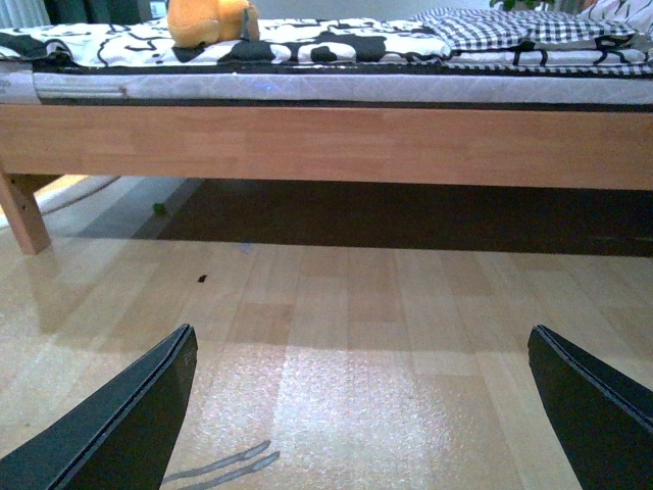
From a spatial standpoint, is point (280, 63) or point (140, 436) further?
point (280, 63)

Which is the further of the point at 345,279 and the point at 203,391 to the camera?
the point at 345,279

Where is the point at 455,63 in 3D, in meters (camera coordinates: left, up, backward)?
(-0.285, 0.411, -0.892)

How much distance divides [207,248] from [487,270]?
2.609 feet

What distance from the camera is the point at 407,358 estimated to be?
84.3 cm

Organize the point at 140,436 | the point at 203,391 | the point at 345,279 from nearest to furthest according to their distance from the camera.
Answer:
the point at 140,436, the point at 203,391, the point at 345,279

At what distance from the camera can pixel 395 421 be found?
709 millimetres

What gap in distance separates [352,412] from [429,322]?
0.31m

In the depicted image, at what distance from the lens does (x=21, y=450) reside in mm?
65

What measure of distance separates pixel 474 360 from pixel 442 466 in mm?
262

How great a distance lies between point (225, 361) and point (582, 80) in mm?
960

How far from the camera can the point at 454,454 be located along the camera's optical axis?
0.65 m

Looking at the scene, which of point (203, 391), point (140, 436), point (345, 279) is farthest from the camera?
point (345, 279)

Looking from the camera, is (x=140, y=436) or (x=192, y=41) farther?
(x=192, y=41)

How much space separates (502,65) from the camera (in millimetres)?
883

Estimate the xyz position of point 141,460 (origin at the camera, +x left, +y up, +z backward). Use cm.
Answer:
(3.5, -4.0, -7.7)

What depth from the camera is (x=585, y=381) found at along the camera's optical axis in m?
0.08

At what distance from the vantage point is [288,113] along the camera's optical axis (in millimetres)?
903

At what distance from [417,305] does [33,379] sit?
0.82 metres

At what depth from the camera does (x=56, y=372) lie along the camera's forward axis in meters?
0.80

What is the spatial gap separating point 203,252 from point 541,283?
928 mm

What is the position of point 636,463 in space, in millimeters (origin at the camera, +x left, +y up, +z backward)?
(-56, -39, -73)

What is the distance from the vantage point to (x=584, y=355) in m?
0.09
